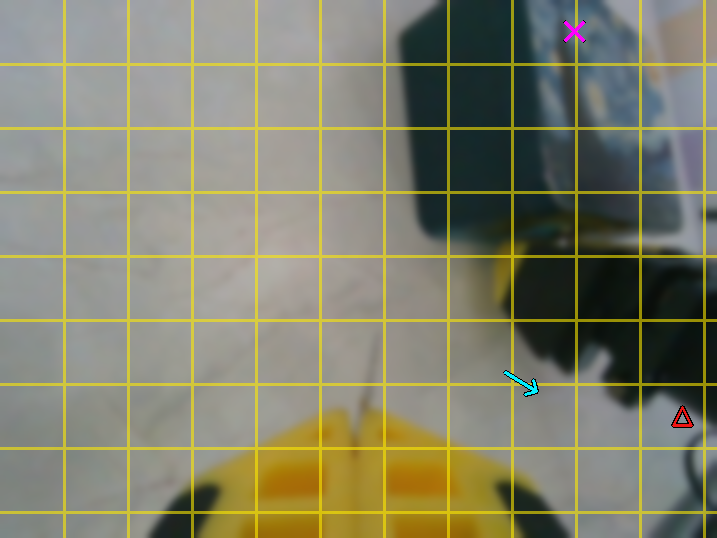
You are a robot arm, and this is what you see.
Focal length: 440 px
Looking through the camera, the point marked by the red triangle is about 43.5 cm away.
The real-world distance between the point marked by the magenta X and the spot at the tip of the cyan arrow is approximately 20.5 cm.
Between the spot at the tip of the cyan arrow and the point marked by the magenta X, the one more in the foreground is the point marked by the magenta X.
